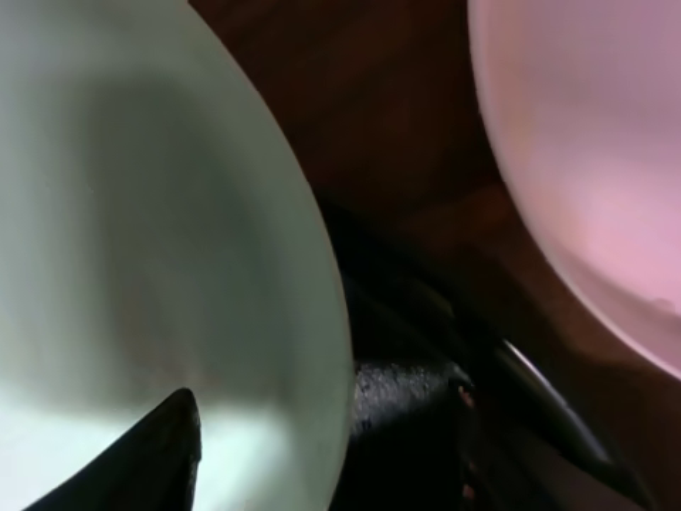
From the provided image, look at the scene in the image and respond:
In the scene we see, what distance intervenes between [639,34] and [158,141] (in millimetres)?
109

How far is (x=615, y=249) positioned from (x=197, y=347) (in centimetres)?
9.8

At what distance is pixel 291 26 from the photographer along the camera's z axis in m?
0.107

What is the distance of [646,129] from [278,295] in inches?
3.65

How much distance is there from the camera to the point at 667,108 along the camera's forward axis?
0.110 m

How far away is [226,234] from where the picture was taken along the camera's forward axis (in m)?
0.094

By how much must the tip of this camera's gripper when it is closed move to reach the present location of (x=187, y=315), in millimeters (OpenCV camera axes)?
(-26, -21, 4)

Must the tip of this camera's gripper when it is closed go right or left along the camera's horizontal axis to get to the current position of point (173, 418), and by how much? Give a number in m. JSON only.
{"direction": "left", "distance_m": 0.023}

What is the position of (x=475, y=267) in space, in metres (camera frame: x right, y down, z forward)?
(0.033, 0.003, 0.116)

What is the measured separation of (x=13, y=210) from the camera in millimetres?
94

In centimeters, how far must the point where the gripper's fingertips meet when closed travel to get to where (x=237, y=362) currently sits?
1.9

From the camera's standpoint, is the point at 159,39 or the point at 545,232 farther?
the point at 545,232

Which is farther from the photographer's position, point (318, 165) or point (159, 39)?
point (318, 165)

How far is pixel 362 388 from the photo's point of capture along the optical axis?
10.1cm

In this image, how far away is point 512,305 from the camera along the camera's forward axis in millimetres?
117

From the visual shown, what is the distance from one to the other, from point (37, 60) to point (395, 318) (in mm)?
91

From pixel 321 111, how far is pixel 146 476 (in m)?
0.084

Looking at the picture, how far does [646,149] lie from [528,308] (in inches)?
1.78

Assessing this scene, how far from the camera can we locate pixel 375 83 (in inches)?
4.32

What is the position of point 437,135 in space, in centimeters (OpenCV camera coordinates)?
(2.3, -2.9, 11.2)

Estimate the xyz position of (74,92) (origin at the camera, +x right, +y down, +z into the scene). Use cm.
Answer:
(-5.4, -3.3, 8.9)

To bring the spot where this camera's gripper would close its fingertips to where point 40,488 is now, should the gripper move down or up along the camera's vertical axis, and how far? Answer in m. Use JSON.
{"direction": "down", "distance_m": 0.021}

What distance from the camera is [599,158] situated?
0.361 feet

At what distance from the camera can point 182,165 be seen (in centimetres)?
9.2
